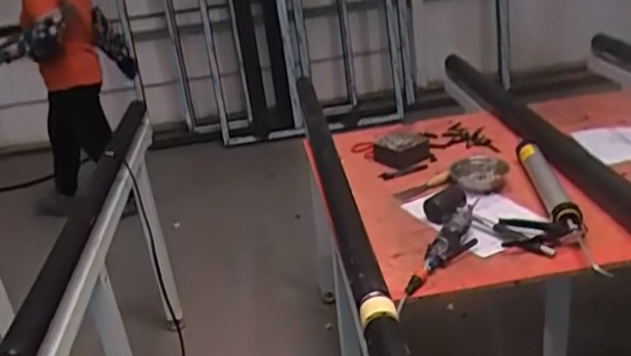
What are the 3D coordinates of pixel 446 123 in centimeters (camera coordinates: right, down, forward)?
(40.5, -17.0, 198.1)

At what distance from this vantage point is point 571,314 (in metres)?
1.850

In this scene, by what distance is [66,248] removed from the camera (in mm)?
1457

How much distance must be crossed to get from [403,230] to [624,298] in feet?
2.580

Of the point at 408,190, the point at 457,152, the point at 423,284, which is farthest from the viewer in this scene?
the point at 457,152

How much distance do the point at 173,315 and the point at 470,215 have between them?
1.425 m

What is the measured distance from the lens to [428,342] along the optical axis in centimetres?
191.9

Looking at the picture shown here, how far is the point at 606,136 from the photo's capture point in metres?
1.734

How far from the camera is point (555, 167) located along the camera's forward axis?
5.179ft

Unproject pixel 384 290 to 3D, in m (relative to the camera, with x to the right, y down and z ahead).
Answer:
(0.124, 0.201, 1.142)

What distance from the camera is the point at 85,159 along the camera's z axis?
2371 millimetres

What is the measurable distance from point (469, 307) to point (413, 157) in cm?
65.3

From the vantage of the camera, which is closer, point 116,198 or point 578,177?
point 578,177

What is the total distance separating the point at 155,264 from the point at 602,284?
59.22 inches

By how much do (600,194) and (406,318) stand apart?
0.703m

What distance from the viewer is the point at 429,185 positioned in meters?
1.685

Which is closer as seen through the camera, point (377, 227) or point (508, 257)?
point (508, 257)

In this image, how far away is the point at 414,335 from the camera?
1920mm

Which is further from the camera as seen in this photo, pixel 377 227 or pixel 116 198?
pixel 116 198

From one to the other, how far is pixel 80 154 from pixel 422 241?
141.6 centimetres

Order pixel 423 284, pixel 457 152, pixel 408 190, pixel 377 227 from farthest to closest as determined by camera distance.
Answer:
pixel 457 152 > pixel 408 190 > pixel 377 227 > pixel 423 284

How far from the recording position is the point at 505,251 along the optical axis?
1.316m

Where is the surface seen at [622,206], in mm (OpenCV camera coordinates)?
(667, 62, 1385)
